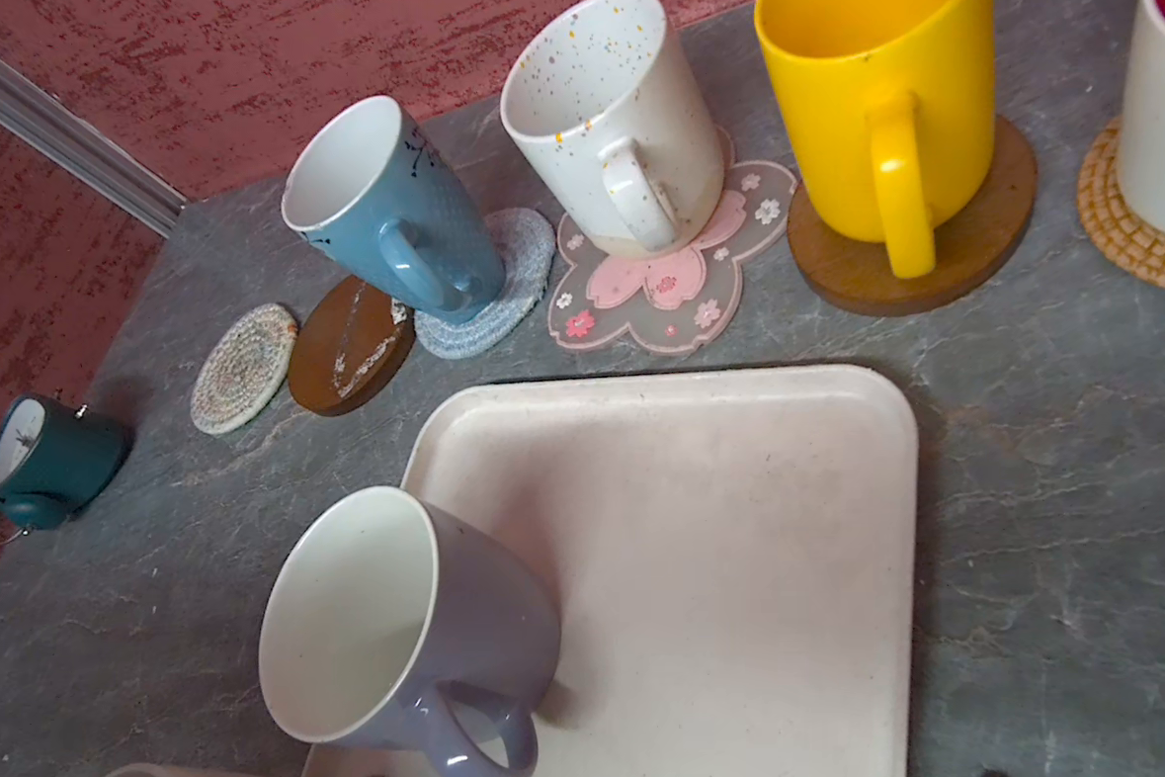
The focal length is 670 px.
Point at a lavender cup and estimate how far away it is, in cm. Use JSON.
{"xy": [452, 643], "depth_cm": 23.3}
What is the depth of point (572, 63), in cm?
34.9
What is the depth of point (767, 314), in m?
0.331
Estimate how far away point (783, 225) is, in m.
0.346
